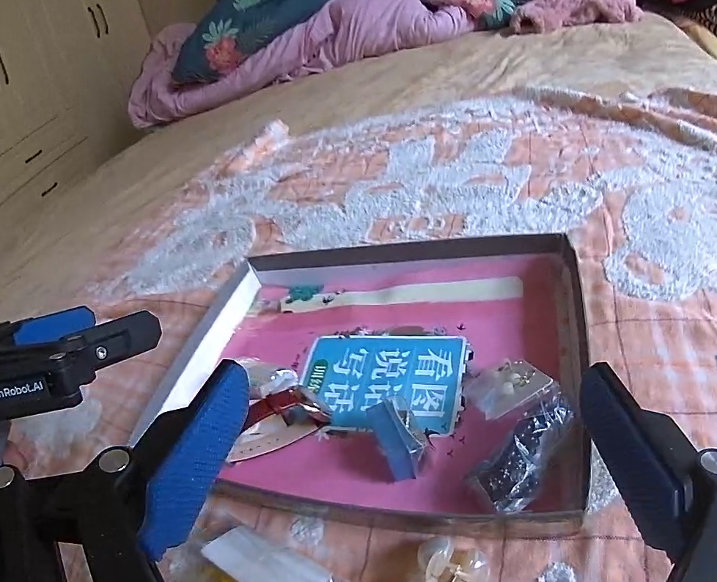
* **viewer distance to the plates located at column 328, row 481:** No plates in view.
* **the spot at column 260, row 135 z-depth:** 80.9 cm.
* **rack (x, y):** Can't see any rack.
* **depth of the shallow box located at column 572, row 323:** 28.3 cm.
